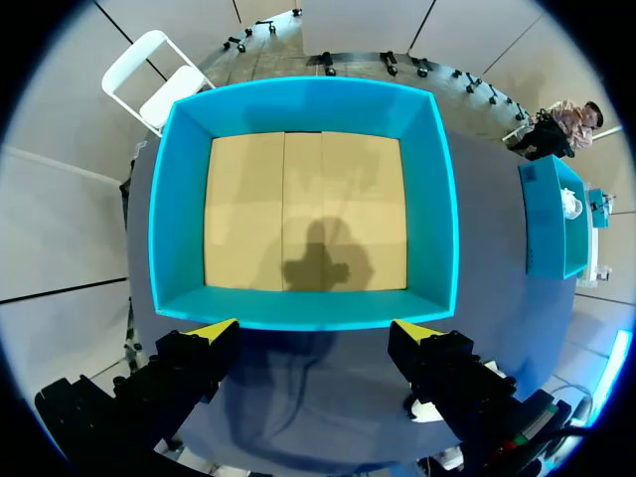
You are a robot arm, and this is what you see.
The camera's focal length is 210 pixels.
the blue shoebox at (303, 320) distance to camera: 21 cm.
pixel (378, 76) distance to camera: 111 cm.
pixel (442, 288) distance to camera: 22 cm.
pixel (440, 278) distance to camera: 23 cm.
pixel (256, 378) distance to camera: 34 cm.
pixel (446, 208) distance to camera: 22 cm.
